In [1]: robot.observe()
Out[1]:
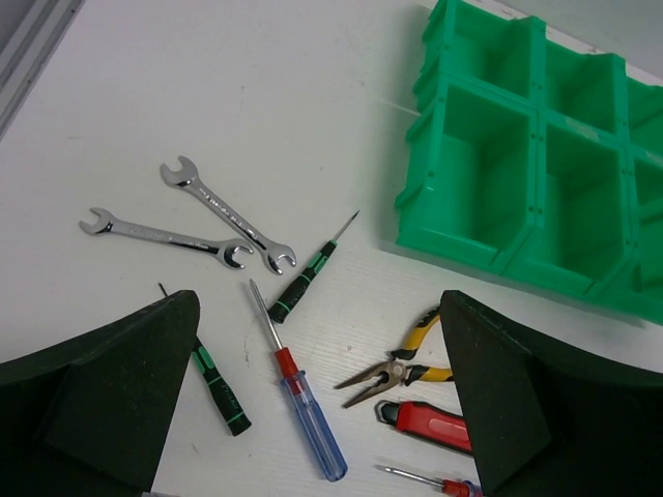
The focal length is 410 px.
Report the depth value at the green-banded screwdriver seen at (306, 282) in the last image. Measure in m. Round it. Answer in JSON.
{"estimate_m": 0.38}
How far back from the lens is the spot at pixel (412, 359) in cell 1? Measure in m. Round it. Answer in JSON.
{"estimate_m": 0.40}
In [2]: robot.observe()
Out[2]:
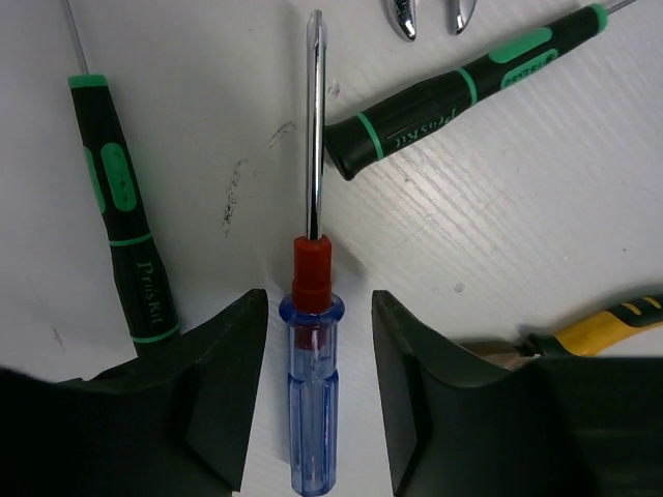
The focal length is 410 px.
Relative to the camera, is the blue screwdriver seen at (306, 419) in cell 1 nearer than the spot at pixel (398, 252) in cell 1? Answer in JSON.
{"estimate": true}
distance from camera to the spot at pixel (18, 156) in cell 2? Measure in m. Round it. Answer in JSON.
{"estimate_m": 0.12}
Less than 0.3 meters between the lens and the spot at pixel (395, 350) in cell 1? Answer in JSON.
{"estimate": false}
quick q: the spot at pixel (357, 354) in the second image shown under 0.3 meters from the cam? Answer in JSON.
{"estimate": true}
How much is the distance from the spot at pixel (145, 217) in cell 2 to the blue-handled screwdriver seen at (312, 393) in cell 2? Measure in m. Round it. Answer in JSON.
{"estimate_m": 0.09}
